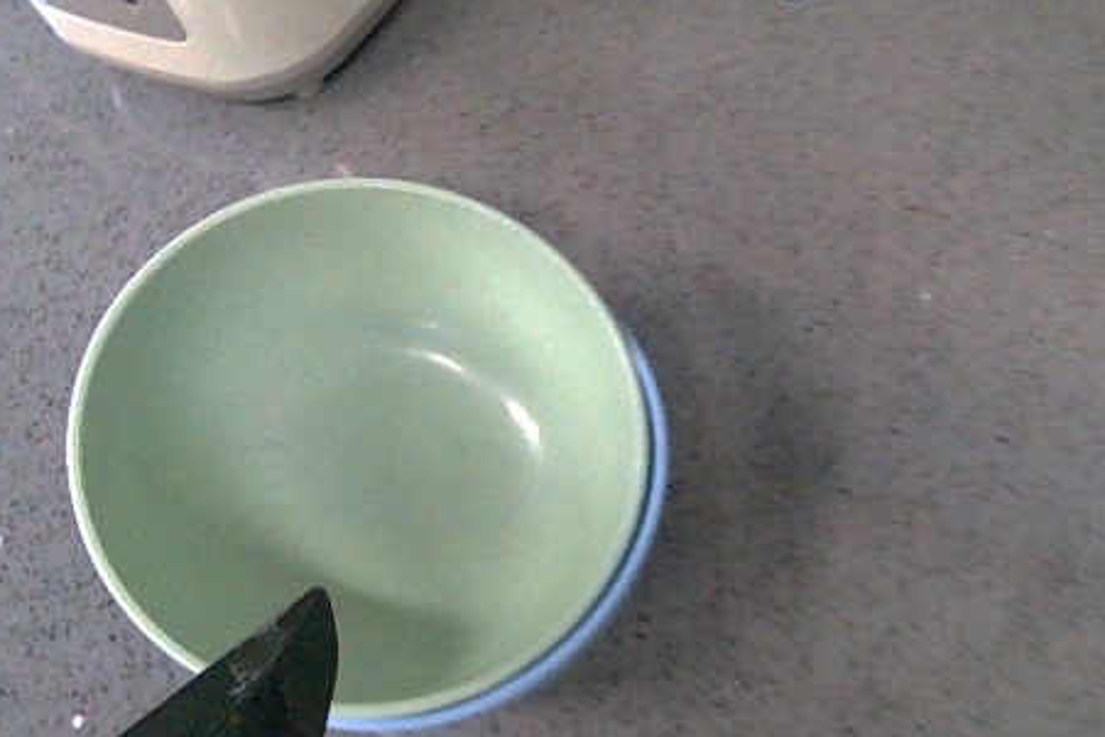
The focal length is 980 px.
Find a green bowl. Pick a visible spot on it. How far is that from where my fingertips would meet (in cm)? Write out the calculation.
Where the fingertips would meet: pixel (715, 618), depth ≈ 10.0 cm
Green bowl: pixel (361, 392), depth ≈ 28.9 cm
Ahead = object depth − fingertip depth = 28.9 − 10.0 = 18.9 cm
Right of the fingertips ≈ -9.0 cm
Down from the fingertips ≈ -2.4 cm
Distance = √(ahead² + right² + down²) = √(18.9² + (-9.0)² + (-2.4)²) = 21.1 cm
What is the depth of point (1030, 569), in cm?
27.6
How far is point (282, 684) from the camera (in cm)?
8.5
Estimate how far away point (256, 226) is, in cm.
25.7
